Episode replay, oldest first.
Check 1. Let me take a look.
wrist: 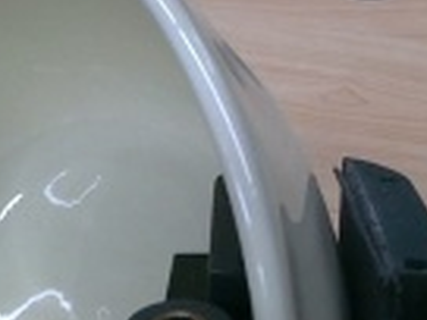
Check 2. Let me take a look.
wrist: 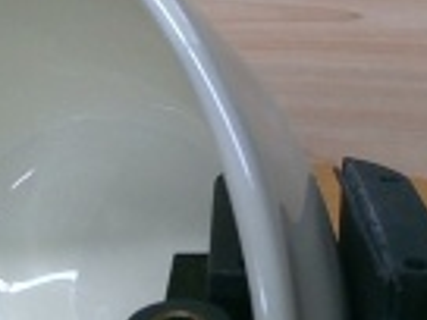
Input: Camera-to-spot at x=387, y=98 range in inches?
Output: 8.8 in.
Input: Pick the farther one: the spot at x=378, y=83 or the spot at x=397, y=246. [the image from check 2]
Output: The spot at x=378, y=83.
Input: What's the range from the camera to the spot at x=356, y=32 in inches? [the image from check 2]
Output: 9.6 in.
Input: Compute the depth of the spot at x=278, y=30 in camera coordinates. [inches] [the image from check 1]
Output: 13.9 in.
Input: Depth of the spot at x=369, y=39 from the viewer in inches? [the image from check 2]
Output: 9.5 in.
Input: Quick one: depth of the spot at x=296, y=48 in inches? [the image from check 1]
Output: 13.4 in.
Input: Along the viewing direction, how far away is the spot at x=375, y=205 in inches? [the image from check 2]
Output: 3.4 in.
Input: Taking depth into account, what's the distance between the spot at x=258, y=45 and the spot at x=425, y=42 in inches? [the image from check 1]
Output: 3.2 in.
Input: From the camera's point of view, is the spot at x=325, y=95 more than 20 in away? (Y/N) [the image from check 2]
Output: N.
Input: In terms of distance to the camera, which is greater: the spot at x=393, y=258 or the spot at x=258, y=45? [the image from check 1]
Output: The spot at x=258, y=45.
